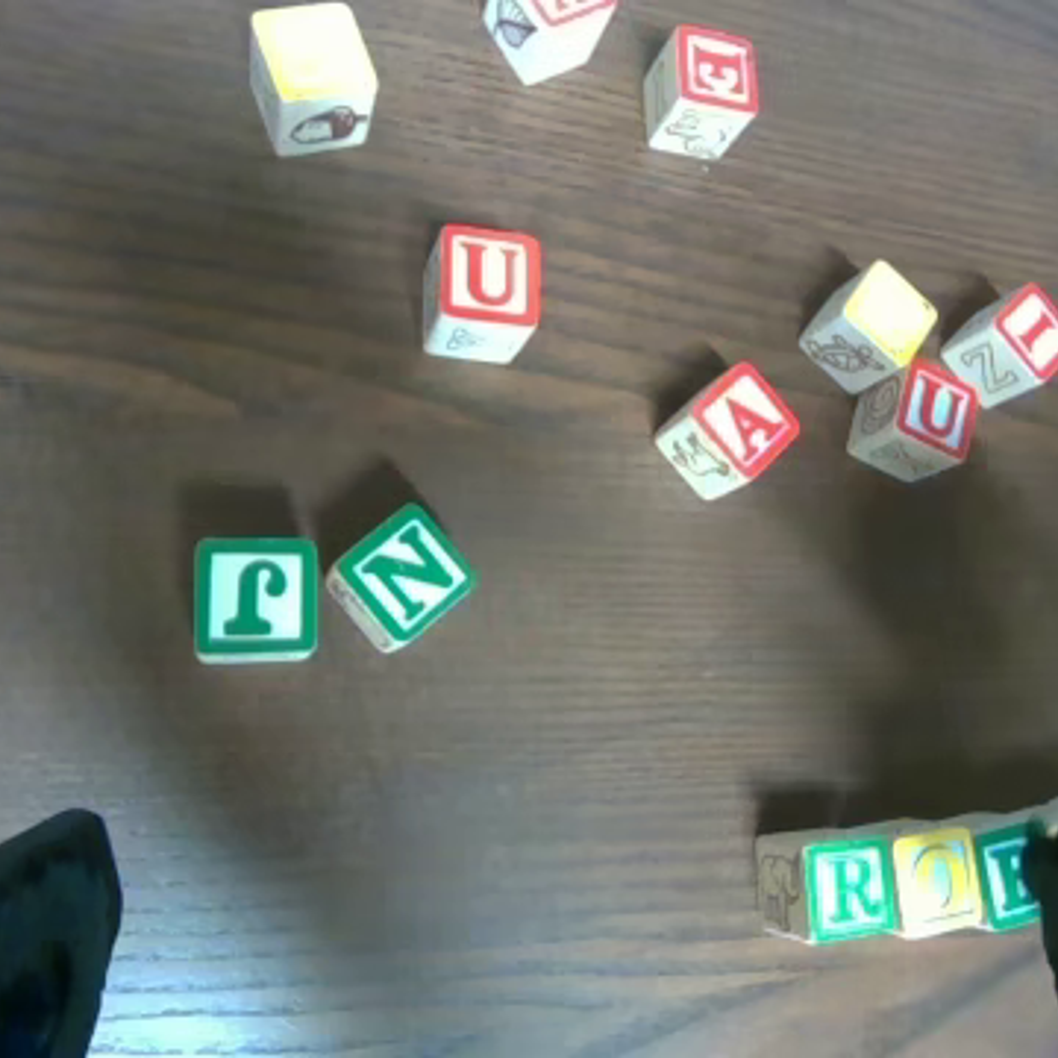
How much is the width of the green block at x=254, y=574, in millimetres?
30 millimetres
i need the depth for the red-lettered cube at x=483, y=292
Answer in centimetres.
28.6 centimetres
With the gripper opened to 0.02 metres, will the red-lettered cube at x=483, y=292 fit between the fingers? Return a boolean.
false
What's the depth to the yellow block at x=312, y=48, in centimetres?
28.3 centimetres
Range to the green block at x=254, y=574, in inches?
9.8 inches
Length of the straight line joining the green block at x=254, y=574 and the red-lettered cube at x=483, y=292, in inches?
4.2 inches
